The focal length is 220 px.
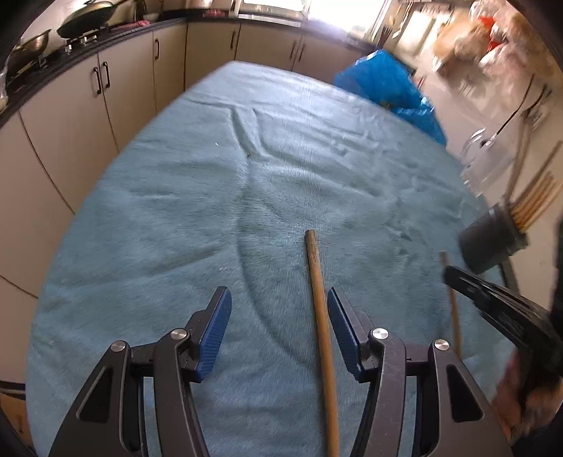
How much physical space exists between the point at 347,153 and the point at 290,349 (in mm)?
232

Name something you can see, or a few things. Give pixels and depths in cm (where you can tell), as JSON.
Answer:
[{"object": "glass jar", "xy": [484, 164]}, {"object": "wooden chopstick", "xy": [319, 299], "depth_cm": 14.5}, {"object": "teal towel", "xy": [210, 175], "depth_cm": 18.2}, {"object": "holder", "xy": [487, 242]}]

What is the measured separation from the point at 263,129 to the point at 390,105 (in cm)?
66.3

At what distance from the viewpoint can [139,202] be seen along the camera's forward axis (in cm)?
14.9

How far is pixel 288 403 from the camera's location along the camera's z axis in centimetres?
10.5

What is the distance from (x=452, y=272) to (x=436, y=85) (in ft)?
3.73

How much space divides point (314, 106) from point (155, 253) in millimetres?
314

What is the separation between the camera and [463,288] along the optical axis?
13.4 centimetres

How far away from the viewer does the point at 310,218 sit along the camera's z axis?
0.18 m

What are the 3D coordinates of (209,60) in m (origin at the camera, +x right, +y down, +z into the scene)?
(-0.466, -1.102, 1.043)

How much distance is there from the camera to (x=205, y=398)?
0.09 metres

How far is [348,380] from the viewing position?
0.395ft

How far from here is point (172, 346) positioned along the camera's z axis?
65 millimetres

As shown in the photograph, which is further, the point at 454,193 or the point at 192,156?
the point at 454,193

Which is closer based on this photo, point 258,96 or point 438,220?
point 438,220

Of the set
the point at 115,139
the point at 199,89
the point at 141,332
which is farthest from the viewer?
the point at 115,139

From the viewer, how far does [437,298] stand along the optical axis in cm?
17.7

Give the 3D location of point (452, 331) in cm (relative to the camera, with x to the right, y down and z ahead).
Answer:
(18.5, 10.9, 15.9)
